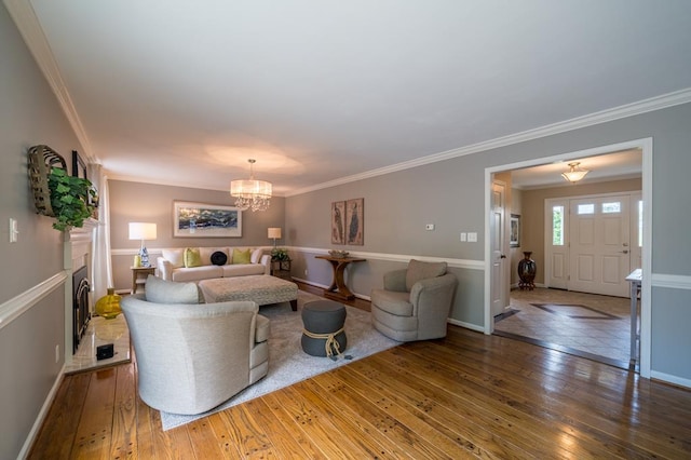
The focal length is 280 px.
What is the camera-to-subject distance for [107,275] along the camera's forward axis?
481 cm

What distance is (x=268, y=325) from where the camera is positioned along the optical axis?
249cm

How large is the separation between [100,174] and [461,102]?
5.72 metres

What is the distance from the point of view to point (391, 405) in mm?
2168

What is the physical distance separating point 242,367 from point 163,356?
1.89 feet

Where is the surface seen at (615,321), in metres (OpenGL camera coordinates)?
(4.05, -1.37, -4.21)

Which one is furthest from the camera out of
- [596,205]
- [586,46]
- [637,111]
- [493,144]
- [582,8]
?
[596,205]

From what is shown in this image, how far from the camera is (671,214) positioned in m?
2.48

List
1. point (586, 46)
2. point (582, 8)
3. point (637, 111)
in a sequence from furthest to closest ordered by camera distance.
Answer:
point (637, 111) > point (586, 46) > point (582, 8)

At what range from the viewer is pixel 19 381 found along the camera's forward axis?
1.60 metres

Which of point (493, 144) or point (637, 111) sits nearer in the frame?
point (637, 111)

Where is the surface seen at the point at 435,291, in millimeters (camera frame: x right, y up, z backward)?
(1083, -733, -3373)

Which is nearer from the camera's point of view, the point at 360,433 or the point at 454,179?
the point at 360,433

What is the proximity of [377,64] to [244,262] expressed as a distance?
563 cm

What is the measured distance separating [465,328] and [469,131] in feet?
8.57

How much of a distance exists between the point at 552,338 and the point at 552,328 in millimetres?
444

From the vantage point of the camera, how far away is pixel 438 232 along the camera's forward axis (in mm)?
4242

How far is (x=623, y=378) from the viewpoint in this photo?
2.57 meters

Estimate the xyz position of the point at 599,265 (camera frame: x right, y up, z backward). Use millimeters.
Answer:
(5419, -748, -5984)

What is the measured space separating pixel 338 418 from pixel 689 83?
3.78m

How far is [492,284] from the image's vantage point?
3748 millimetres

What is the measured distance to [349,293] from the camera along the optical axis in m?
5.57

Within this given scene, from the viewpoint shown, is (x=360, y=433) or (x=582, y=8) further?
(x=360, y=433)
